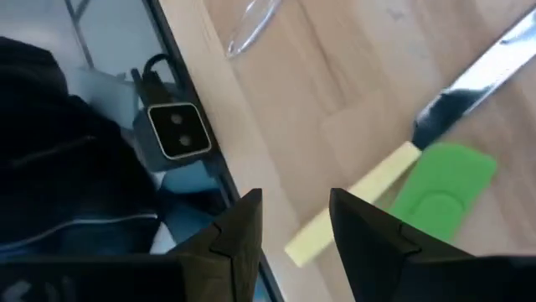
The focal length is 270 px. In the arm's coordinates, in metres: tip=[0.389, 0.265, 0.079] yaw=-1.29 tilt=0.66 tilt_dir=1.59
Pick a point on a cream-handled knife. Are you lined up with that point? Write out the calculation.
Cream-handled knife: at (378, 181)
Spot straight below the gripper: (358, 164)
Error right in the image: about 0.015 m
Error up in the image: about -0.007 m
Image right, in the arm's axes = (cos(yaw), sin(yaw)) = (cos(-1.29), sin(-1.29)) = (0.277, -0.961)
Image up, in the arm's axes = (-sin(yaw), cos(yaw)) = (0.961, 0.277)
Move = error right * image right + error up * image up = 0.015 * (0.277, -0.961) + (-0.007) * (0.961, 0.277) = (-0.003, -0.016) m
Goal = tip + move = (0.389, 0.265) + (-0.003, -0.016) = (0.386, 0.249) m
Length of the move = sqrt((-0.003)^2 + (-0.016)^2) = 0.016 m
Lined up (within 0.02 m)? 0.016 < 0.02, so yes
